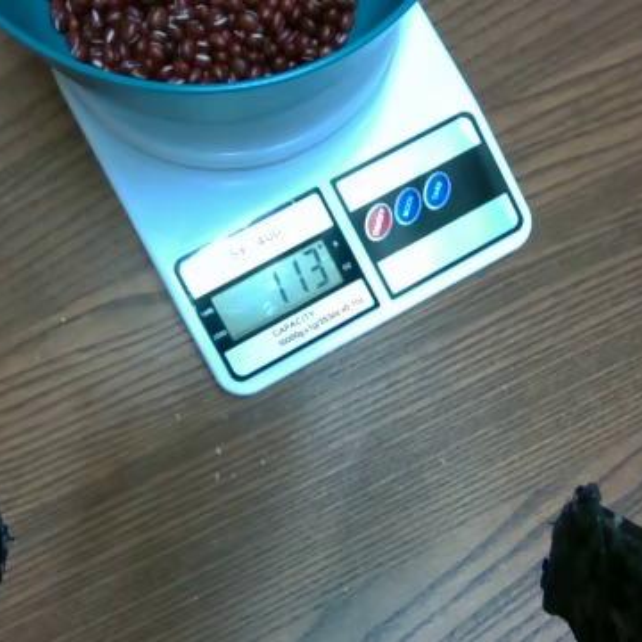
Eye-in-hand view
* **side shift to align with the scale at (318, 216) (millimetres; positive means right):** 13
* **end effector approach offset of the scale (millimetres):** 161
